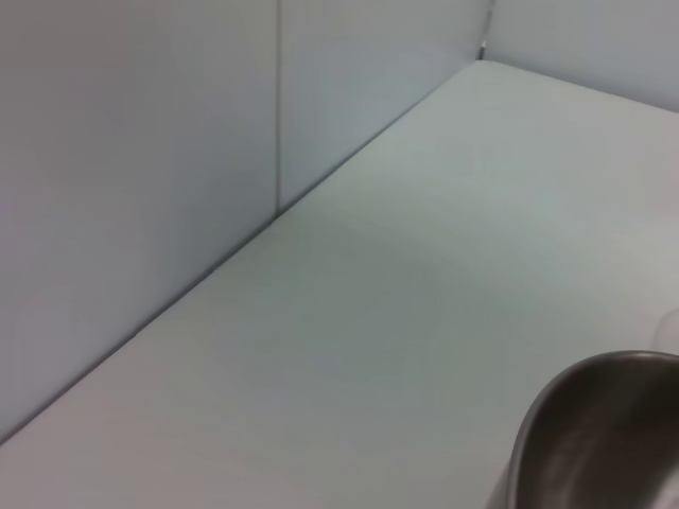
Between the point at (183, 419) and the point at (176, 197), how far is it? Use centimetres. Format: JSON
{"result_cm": 13.2}
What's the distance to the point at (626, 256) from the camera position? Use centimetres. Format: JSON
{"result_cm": 49.4}
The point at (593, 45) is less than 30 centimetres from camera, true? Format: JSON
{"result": false}
